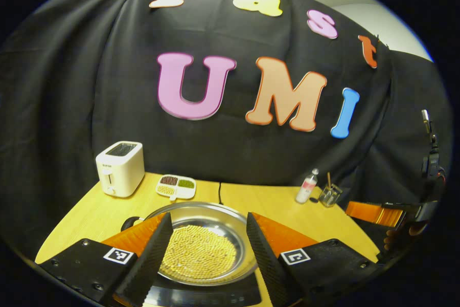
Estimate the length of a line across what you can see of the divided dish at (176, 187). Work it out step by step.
Actual size ≈ 15.4 cm
Opposite edges: (156, 185), (194, 191)
Apparent size = √((194 − 156)² + (191 − 185)²) = 38 px
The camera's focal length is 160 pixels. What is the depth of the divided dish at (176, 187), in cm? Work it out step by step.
Depth = focal length × actual size / apparent size = 160 × 15.4 / 38 = 64.8 cm
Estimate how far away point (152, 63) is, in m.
0.549
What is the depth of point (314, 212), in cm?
53.9
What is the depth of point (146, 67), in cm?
55.4
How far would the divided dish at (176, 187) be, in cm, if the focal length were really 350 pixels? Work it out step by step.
Depth = focal length × actual size / apparent size = 350 × 15.4 / 38 = 141.8 cm
